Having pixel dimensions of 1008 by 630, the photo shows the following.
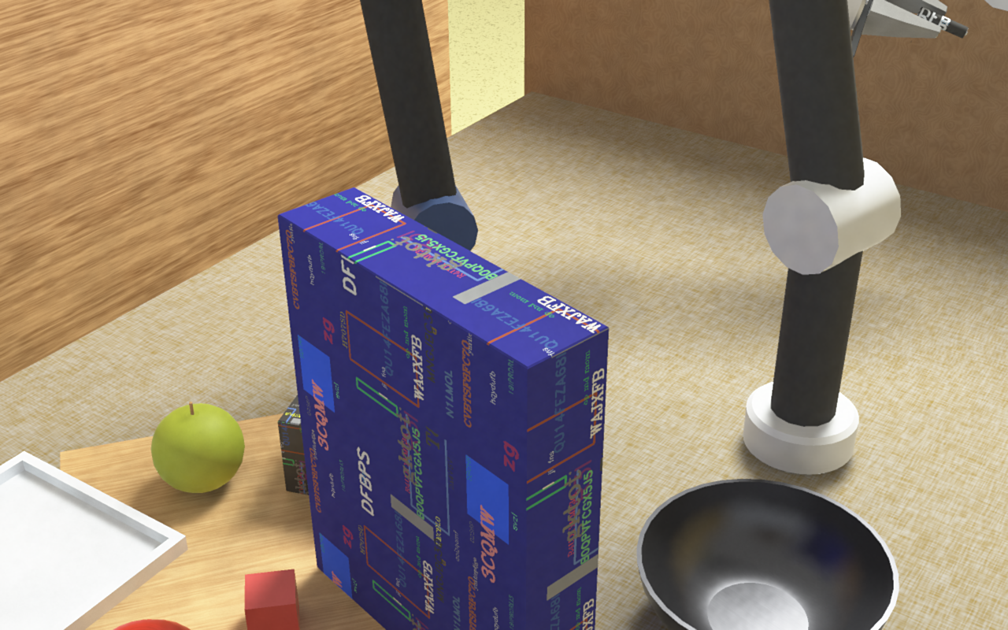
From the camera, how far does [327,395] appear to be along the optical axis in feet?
2.427

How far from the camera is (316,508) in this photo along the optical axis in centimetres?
81.2

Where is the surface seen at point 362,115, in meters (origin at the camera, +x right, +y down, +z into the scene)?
(-0.178, -0.251, 1.561)

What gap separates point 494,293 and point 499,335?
39mm

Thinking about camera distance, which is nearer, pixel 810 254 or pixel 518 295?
pixel 518 295

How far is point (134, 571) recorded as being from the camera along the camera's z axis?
2.716 ft

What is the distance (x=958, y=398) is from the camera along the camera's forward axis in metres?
1.013

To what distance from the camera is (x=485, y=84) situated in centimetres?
333.4

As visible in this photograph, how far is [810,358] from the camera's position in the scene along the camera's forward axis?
89.3 centimetres

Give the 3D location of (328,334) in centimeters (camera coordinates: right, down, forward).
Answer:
(-10.0, 1.1, 71.1)

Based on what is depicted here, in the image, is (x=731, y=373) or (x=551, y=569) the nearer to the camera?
(x=551, y=569)

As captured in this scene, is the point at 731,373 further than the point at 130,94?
No

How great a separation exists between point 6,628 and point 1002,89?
102.9cm

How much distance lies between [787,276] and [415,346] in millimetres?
350

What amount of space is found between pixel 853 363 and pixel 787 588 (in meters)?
0.295

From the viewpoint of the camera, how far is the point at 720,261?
1.210 meters

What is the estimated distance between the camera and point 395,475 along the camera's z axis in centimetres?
71.0
